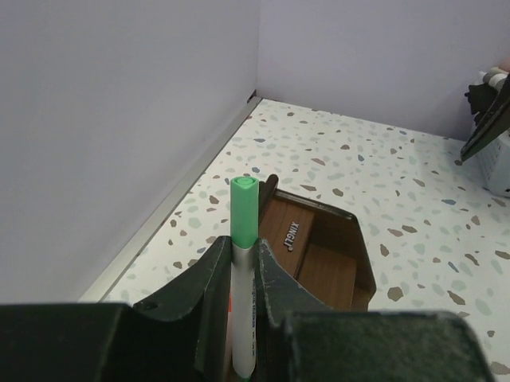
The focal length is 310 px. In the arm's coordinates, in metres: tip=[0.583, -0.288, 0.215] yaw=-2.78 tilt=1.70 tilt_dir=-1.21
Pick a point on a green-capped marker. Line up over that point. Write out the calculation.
Green-capped marker: pixel (244, 208)
Where the gripper would land: (242, 244)
Offset right in the image ≈ 0.001 m
Offset up in the image ≈ 0.001 m
Image right, in the arm's axes = (cos(yaw), sin(yaw)) = (cos(-2.78), sin(-2.78)) = (-0.935, -0.354)
Image up, in the arm's axes = (-sin(yaw), cos(yaw)) = (0.354, -0.935)
Move = offset right * image right + offset up * image up = 0.001 * (-0.935, -0.354) + 0.001 * (0.354, -0.935) = (-0.001, -0.001) m
New position = tip + move = (0.583, -0.288) + (-0.001, -0.001) = (0.582, -0.289) m
Length of the move = sqrt((-0.001)^2 + (-0.001)^2) = 0.001 m
Already lined up (within 0.02 m)? 0.001 < 0.02, so yes
